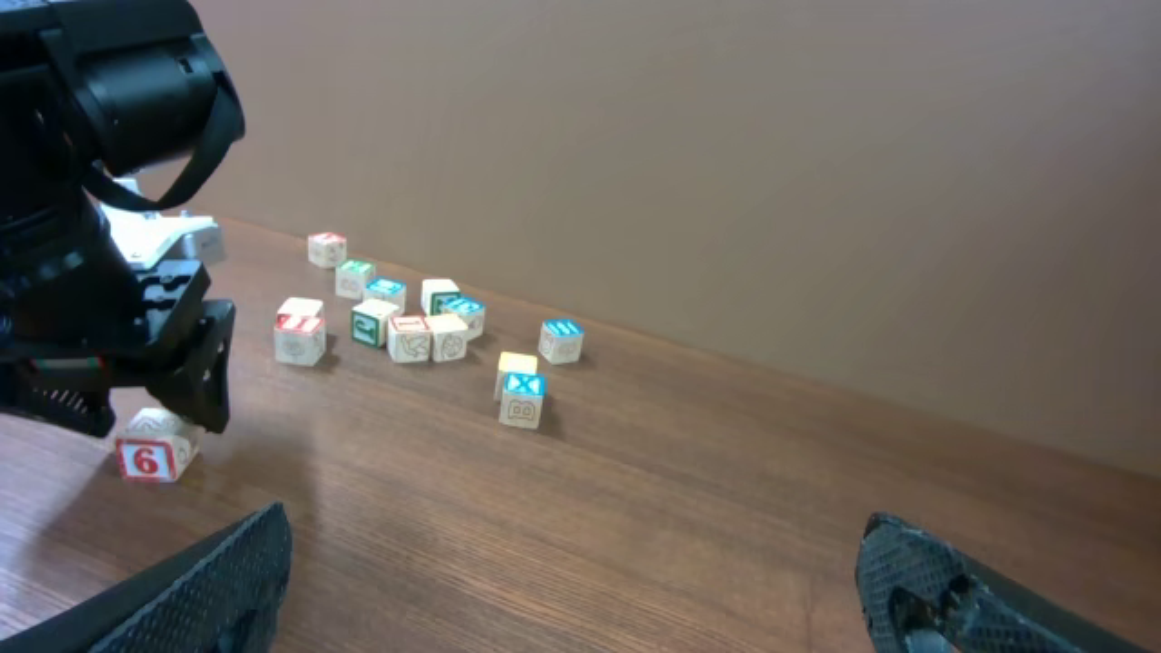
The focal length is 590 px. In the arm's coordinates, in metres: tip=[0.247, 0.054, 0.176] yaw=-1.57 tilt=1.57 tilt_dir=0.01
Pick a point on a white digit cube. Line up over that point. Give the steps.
White digit cube: pixel (563, 334)
Spot straight below the gripper: below the picture
Gap right in the picture ≈ 0.014 m
Gap up in the picture ≈ 0.418 m
Picture right, in the arm's axes = (cos(yaw), sin(yaw)) = (cos(-1.57), sin(-1.57)) = (0.001, -1.000)
Picture up, in the arm's axes = (-sin(yaw), cos(yaw)) = (1.000, 0.001)
Move = gap right · picture right + gap up · picture up = 0.014 · (0.001, -1.000) + 0.418 · (1.000, 0.001) = (0.418, -0.014) m
Target = tip + move = (0.247, 0.054) + (0.418, -0.014) = (0.665, 0.040) m
Distance to move = √(0.418² + (-0.014)²) = 0.418 m
Lined up before moving (within 0.02 m)? 0.418 ≥ 0.02, so no
